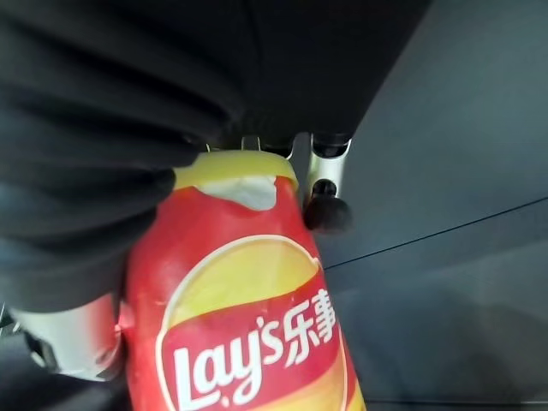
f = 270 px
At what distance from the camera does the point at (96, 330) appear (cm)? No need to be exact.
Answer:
It's about 7 cm away.
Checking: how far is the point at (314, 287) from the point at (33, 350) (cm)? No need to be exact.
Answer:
Close to 8 cm.
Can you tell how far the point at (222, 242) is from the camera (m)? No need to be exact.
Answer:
Maybe 0.08 m.
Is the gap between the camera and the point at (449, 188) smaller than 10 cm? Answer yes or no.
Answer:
no
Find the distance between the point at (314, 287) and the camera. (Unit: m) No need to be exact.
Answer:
It's roughly 0.09 m from the lens.
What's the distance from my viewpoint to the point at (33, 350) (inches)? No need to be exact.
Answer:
3 in from the camera.
